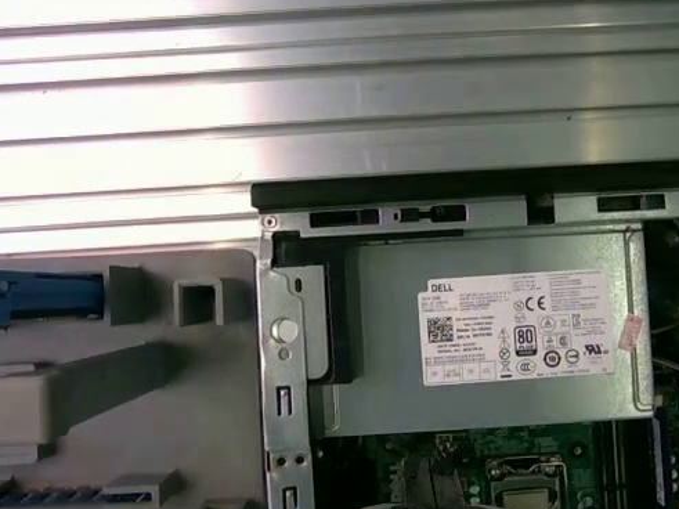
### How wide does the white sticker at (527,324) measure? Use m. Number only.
0.042

